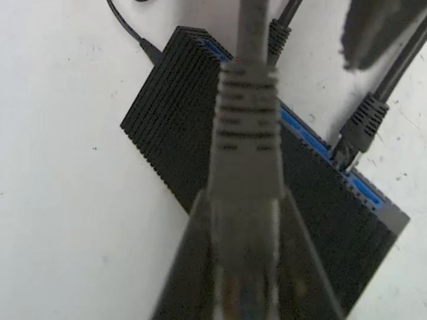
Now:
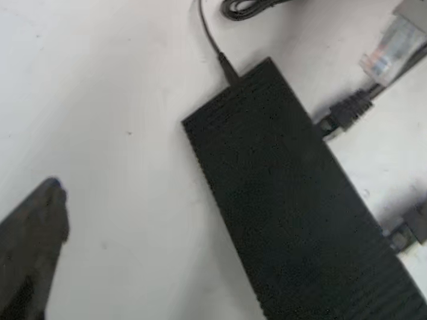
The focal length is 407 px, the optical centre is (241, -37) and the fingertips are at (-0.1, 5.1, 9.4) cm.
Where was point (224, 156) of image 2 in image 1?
[165, 141]
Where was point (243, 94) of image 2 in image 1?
[166, 70]
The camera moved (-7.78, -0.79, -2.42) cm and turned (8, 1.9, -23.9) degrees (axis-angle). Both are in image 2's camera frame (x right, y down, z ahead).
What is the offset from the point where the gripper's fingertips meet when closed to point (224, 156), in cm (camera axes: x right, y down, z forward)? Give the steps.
In image 1: (165, 141)
Lens distortion: small
Without the rotation = (165, 141) rotated by (-8, -1.9, 23.9) degrees = (62, 160)
Disparity in x = 62 - 224 = -162 px
Pixels from centre = 62 - 241 = -179 px
Depth = (focal length * move right - pixels from centre * move ahead) / disparity = (407 * (-7.78) - (-179) * (-2.42)) / (-162) = (-3166.46 - 433.18) / (-162) = -3599.64 / (-162) = 22.2 cm
Right of the camera ~ -0.9 cm
Down from the camera ~ 9.9 cm
Offset = (right, down, depth) - fingertips = (-0.9, 9.9, 22.2) - (-0.1, 5.1, 9.4) = (-0.8, 4.8, 12.8) cm
Between the fingers? no
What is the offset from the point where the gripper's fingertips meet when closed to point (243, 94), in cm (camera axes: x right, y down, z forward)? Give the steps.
In image 1: (166, 70)
Lens distortion: small
Without the rotation = (166, 70) rotated by (-8, -1.9, 23.9) degrees = (98, 88)
Disparity in x = 98 - 243 = -145 px
Pixels from centre = 98 - 241 = -143 px
Depth = (focal length * move right - pixels from centre * move ahead) / disparity = (407 * (-7.78) - (-143) * (-2.42)) / (-145) = (-3166.46 - 346.06) / (-145) = -3512.52 / (-145) = 24.2 cm
Right of the camera ~ 0.1 cm
Down from the camera ~ 7.4 cm
Offset = (right, down, depth) - fingertips = (0.1, 7.4, 24.2) - (-0.1, 5.1, 9.4) = (0.2, 2.3, 14.8) cm
Between the fingers? no
